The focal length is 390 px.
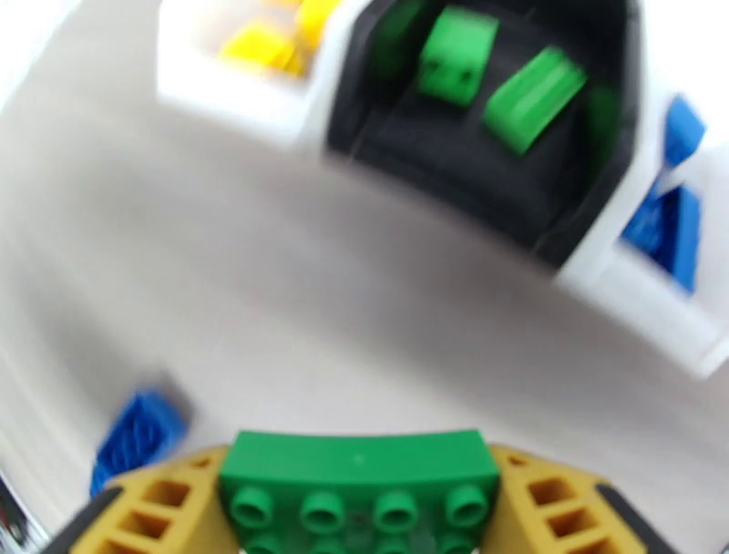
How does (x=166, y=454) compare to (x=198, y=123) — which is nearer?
(x=166, y=454)

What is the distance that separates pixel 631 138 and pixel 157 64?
1.028ft

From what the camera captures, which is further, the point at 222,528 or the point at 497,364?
the point at 497,364

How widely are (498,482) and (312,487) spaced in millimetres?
40

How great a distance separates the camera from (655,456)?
0.155 meters

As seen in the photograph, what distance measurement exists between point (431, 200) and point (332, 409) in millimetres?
109

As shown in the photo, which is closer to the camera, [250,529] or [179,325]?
[250,529]

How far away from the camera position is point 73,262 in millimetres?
209

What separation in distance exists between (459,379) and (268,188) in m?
0.141

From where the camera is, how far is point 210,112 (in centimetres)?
17.9

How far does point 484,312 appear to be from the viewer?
180 millimetres

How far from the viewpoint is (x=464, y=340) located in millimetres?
179

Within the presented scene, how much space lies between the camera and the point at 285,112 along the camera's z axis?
164 millimetres

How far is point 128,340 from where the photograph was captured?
0.643 ft

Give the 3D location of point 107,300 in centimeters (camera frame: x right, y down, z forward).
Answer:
(-16.1, 1.3, 20.1)

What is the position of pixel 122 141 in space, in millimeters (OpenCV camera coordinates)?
(-172, -100, 219)

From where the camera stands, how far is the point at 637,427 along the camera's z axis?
0.160m

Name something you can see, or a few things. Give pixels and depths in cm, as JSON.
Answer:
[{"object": "black bin", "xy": [428, 156], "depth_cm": 14.9}, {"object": "green lego", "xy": [355, 470], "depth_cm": 7.0}]
